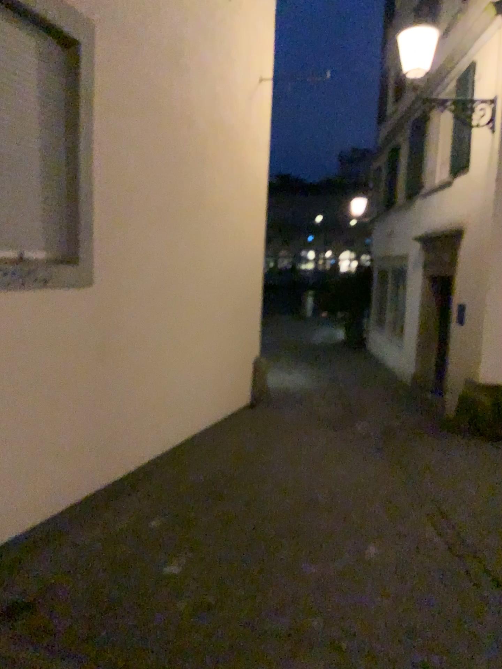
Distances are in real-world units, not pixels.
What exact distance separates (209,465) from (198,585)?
205cm

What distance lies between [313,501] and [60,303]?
2.31 meters

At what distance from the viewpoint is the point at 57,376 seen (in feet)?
10.7

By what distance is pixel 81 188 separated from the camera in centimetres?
339

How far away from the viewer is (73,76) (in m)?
3.26

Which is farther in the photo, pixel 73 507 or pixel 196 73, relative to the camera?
pixel 196 73

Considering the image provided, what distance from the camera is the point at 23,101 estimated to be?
2.94 m

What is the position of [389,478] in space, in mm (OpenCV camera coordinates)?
(1211, 1311, 4863)

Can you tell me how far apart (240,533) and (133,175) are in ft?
8.33

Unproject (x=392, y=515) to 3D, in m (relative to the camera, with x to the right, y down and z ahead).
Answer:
(1.01, 1.33, 3.98)

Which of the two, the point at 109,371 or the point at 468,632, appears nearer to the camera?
the point at 468,632

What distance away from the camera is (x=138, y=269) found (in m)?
4.18

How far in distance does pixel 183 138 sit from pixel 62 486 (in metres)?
3.00

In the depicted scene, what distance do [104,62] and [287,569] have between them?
3195 mm

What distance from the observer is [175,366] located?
500cm

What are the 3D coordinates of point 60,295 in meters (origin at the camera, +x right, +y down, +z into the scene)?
(-1.09, -0.18, 3.23)

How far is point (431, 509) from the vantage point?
13.6 feet

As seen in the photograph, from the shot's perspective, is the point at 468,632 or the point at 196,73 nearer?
the point at 468,632

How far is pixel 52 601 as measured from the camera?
2.55 m

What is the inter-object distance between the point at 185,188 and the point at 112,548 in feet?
10.1

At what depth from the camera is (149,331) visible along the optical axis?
4.42 meters

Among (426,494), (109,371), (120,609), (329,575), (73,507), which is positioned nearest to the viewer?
(120,609)

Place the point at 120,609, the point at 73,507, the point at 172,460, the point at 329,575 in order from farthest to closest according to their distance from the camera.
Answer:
the point at 172,460 → the point at 73,507 → the point at 329,575 → the point at 120,609
